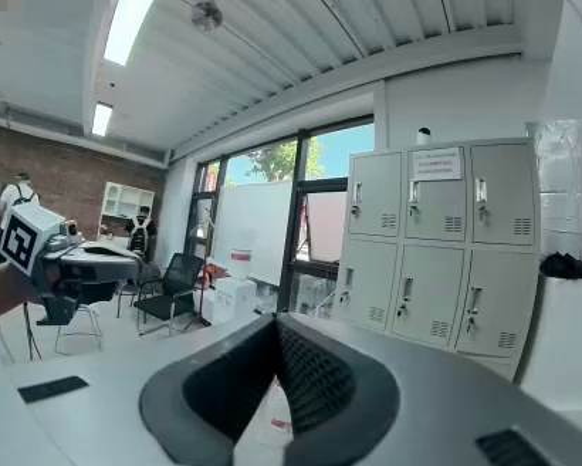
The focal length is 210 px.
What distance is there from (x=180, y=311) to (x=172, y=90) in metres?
2.708

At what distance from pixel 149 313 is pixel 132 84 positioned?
2.798 meters

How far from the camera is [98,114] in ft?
6.472

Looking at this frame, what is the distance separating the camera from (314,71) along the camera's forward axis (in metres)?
1.803

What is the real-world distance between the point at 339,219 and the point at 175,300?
1914 millimetres

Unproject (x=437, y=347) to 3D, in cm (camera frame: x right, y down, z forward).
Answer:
(65.5, 51.9, 82.0)

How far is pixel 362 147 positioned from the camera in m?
2.048

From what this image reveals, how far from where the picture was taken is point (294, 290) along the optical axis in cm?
243.3

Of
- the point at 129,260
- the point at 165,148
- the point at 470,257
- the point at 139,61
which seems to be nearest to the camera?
the point at 129,260

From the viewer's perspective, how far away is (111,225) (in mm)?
3691

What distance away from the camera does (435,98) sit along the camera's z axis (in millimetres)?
1284

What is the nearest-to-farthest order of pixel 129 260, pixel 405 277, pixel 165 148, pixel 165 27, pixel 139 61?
pixel 129 260
pixel 405 277
pixel 165 27
pixel 139 61
pixel 165 148

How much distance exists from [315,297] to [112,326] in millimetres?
2466

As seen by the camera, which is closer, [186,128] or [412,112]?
[412,112]

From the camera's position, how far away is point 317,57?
1.636 meters

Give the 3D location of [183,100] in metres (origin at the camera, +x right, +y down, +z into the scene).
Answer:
(-1.461, -1.809, 2.386)

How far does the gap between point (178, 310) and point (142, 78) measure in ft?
9.088

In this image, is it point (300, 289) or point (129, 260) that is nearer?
point (129, 260)

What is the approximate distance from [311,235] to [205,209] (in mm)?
2330

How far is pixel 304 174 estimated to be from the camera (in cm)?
242.1

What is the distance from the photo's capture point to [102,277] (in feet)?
0.711

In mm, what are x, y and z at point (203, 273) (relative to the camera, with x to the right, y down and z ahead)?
(-1155, 559, 2722)

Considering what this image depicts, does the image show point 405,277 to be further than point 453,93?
No
